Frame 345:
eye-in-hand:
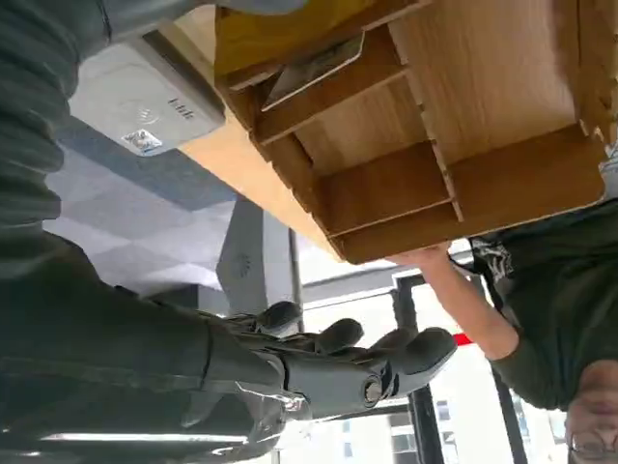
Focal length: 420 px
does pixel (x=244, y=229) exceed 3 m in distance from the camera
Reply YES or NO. NO
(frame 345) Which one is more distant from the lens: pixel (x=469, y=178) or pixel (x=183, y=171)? pixel (x=183, y=171)
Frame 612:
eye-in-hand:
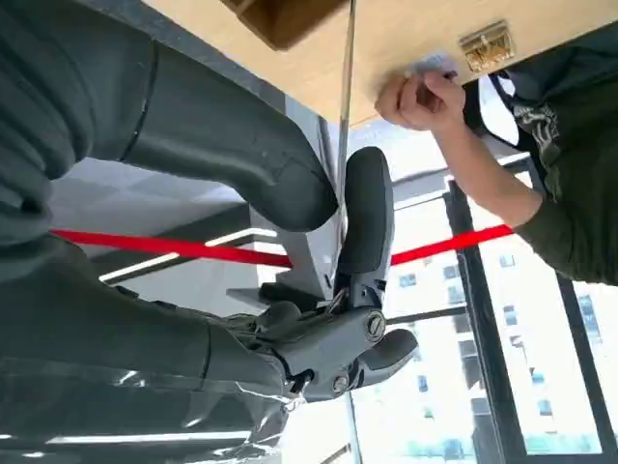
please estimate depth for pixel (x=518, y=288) ~2.903 m
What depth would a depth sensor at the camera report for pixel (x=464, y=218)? ~3.218 m
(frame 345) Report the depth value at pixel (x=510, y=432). ~2.780 m
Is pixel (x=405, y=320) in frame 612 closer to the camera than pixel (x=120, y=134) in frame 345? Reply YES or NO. NO
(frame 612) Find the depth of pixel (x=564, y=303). ~2.728 m
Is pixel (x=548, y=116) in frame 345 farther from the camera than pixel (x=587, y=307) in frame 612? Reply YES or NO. NO
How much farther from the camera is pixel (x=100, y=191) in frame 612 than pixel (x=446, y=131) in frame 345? 2.367 m
